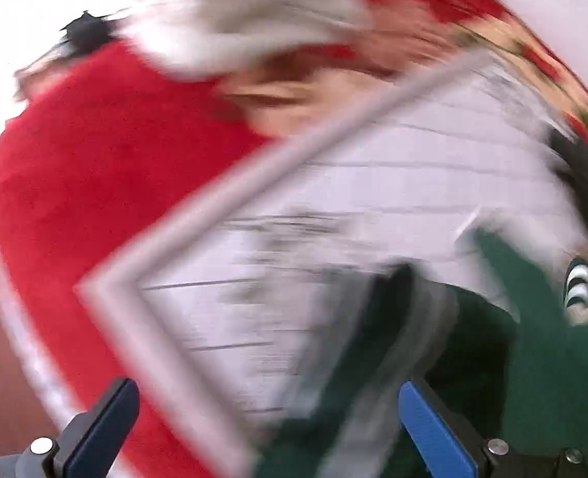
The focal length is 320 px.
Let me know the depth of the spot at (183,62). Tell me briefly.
It's 33.8 cm away.
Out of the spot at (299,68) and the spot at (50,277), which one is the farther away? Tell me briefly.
My answer is the spot at (299,68).
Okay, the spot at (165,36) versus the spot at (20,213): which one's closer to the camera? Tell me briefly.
the spot at (20,213)
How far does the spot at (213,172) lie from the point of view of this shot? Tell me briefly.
It's 31.0 cm away.
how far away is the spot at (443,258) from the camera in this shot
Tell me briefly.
The camera is 30.9 cm from the spot at (443,258).
